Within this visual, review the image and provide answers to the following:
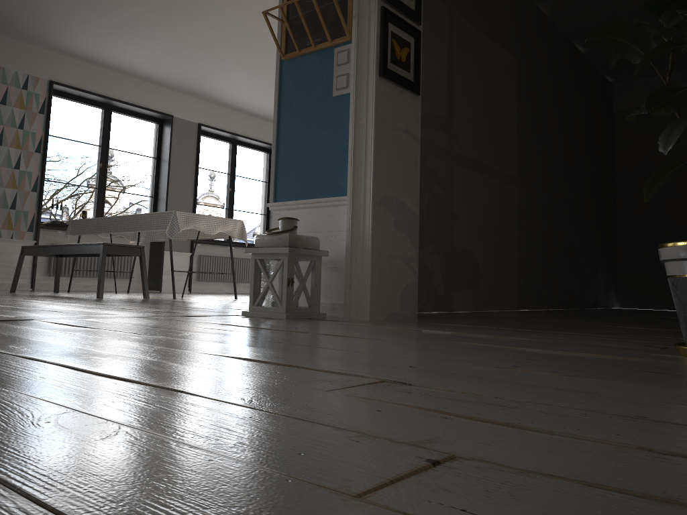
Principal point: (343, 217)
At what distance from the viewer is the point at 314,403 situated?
2.53 feet

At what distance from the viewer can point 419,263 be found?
3.93 metres

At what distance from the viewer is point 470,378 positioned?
103 centimetres

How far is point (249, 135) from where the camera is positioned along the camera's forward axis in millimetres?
10094

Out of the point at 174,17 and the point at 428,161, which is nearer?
the point at 428,161

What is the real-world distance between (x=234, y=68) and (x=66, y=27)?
2.06 meters

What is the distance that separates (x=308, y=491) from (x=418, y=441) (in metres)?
0.19

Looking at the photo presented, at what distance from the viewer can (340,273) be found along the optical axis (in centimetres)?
290

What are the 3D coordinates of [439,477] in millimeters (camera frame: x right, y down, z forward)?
(78, 213, 485)

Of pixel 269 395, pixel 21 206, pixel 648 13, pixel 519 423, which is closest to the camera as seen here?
pixel 519 423

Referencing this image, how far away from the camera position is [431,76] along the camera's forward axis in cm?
418

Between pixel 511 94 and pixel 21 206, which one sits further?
pixel 21 206

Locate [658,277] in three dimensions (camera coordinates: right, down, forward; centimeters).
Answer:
(394, 75, 742)

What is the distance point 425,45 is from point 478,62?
0.83 meters

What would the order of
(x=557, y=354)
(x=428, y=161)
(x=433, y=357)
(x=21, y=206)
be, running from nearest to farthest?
(x=433, y=357)
(x=557, y=354)
(x=428, y=161)
(x=21, y=206)

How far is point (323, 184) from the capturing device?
304cm

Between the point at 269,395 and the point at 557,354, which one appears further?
the point at 557,354

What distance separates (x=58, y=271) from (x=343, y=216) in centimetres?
436

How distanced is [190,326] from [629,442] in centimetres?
167

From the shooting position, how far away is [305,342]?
5.29 feet

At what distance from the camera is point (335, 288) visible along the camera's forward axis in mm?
2914

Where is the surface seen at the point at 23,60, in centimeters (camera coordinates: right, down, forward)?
(-391, -192, 725)

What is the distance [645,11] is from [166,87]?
20.7 feet
